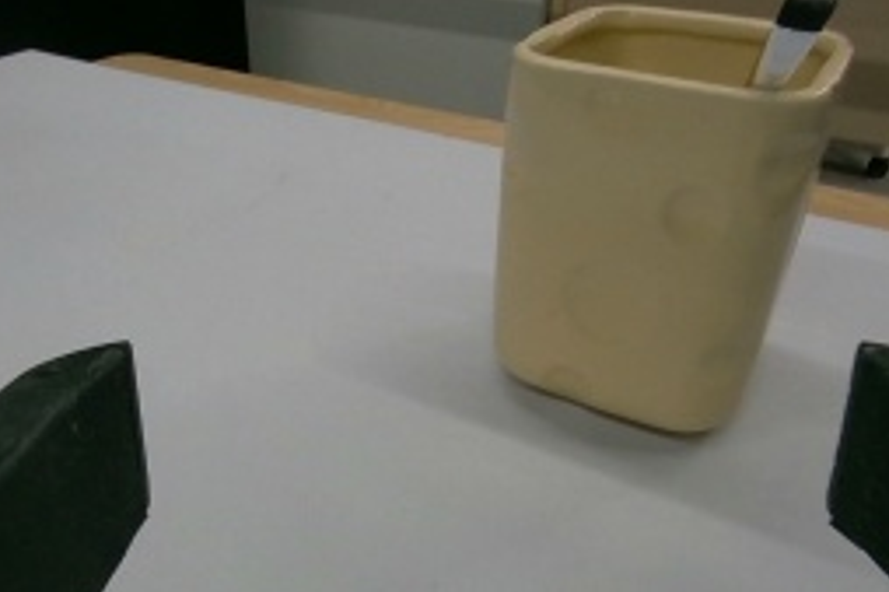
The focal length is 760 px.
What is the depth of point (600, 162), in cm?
19.5
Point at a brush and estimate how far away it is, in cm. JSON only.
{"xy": [810, 5], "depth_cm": 15.1}
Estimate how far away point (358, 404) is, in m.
0.250
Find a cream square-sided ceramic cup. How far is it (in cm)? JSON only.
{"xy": [659, 159], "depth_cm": 18.6}
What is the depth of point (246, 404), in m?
0.251
